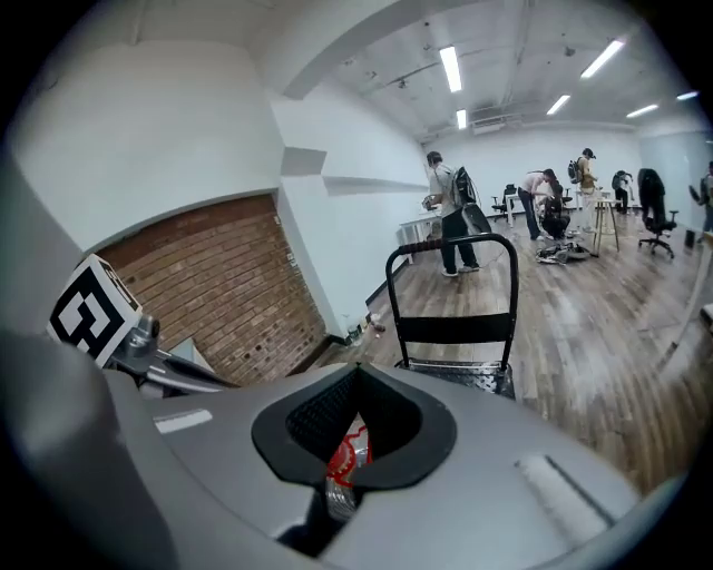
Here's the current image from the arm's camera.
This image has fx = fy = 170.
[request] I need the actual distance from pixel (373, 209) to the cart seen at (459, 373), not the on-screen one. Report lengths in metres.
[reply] 2.13 metres
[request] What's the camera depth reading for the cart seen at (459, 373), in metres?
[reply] 0.70 metres
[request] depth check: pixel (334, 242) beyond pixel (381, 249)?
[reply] nope
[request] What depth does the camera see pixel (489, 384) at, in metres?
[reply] 0.58 metres
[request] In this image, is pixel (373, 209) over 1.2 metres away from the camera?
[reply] yep
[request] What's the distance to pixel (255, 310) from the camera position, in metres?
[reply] 1.02 metres
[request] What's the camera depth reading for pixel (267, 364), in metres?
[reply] 1.05 metres
